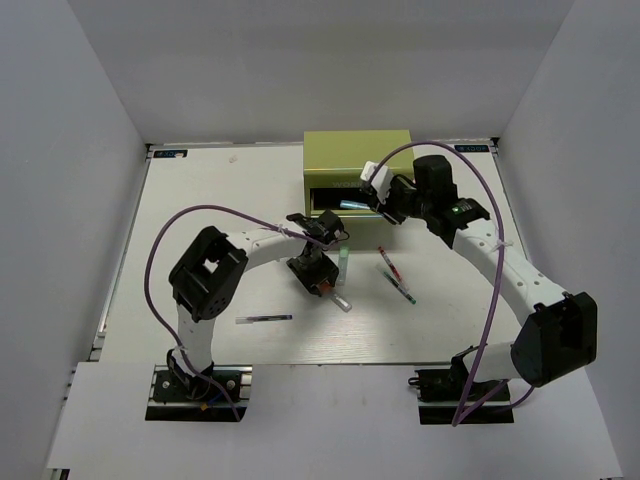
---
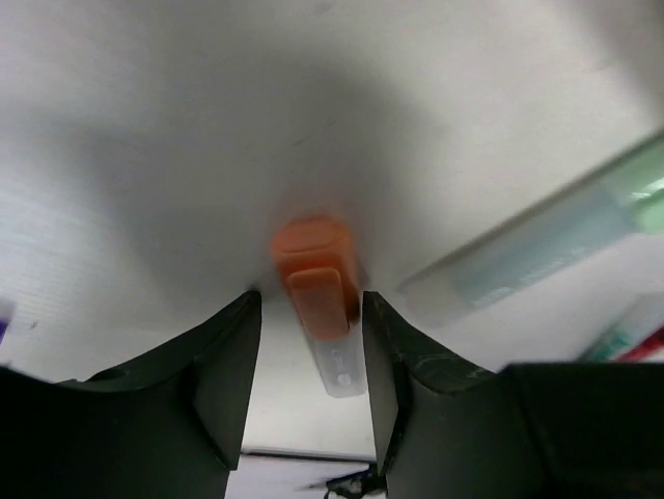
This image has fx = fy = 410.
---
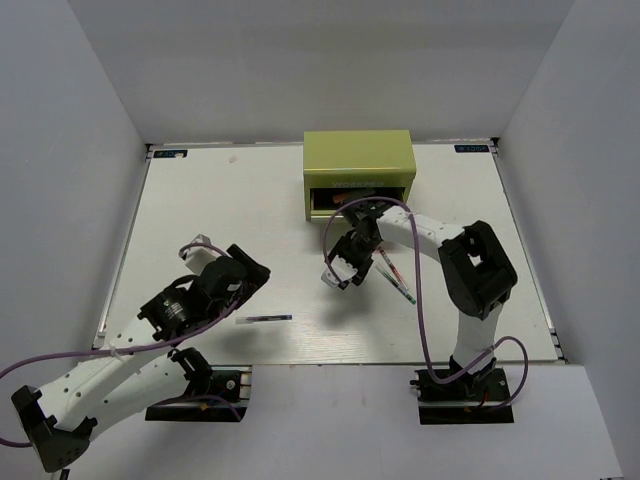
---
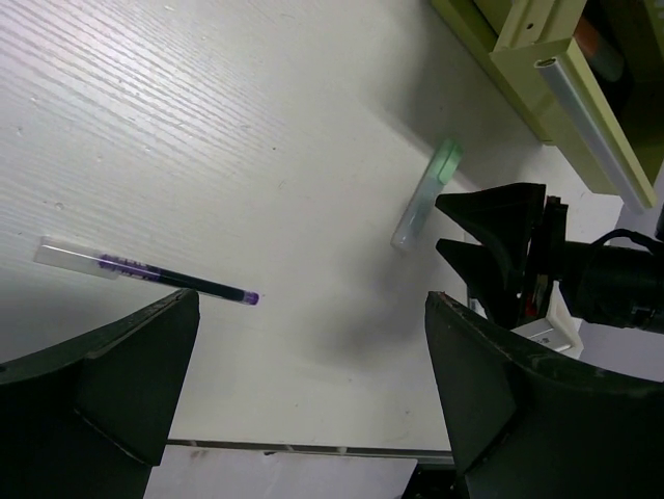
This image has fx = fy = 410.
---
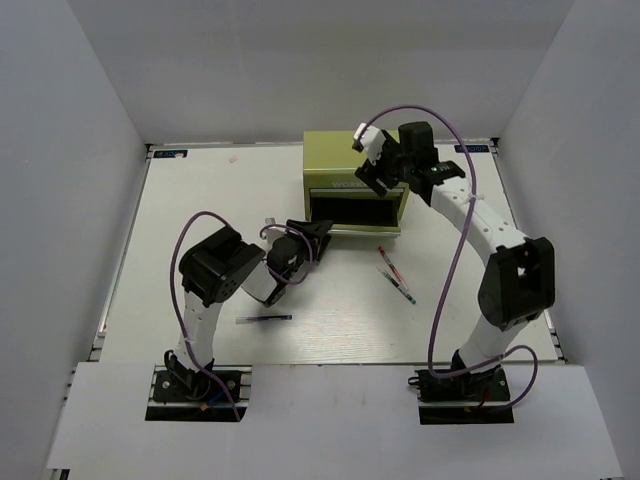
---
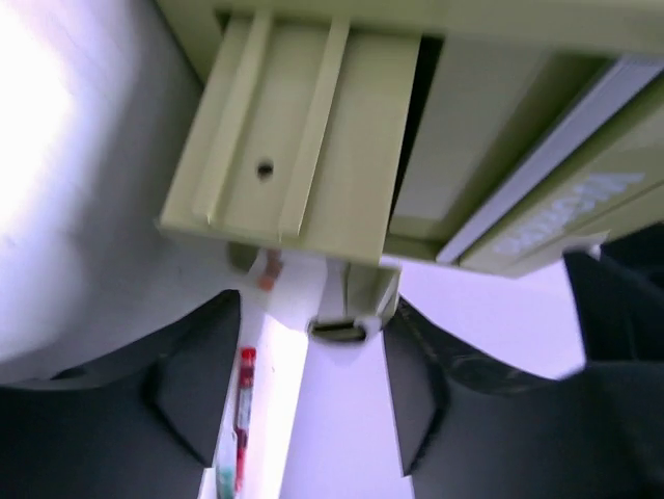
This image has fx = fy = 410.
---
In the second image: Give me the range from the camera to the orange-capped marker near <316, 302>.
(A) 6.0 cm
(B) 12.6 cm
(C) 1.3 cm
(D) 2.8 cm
(B)
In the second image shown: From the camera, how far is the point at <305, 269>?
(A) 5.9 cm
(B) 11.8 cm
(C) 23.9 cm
(B)
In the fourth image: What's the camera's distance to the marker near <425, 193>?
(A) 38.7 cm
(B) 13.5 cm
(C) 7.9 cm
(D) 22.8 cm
(A)
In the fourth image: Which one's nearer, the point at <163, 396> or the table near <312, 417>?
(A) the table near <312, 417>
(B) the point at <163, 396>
(B)
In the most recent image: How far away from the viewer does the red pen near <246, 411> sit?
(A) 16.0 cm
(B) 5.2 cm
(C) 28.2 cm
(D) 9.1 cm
(C)
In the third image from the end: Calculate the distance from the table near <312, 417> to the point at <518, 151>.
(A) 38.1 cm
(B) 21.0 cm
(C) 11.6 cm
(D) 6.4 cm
(A)
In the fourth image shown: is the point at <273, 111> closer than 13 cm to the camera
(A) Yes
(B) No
(B)
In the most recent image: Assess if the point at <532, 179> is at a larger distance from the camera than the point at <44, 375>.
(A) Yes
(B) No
(A)
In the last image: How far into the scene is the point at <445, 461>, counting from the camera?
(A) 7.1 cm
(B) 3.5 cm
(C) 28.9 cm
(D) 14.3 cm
(A)
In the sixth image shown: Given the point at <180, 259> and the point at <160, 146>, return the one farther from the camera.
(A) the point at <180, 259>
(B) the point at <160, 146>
(A)
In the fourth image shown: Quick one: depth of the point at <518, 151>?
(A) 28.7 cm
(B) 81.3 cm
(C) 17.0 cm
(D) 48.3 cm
(D)
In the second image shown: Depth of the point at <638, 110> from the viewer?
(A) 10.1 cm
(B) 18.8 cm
(A)
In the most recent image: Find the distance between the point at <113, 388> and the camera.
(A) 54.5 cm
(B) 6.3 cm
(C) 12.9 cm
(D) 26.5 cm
(B)
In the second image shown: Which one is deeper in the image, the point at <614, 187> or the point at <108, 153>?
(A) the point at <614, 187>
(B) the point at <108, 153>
(A)
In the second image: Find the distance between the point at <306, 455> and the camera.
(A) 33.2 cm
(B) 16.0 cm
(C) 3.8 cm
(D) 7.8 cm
(A)
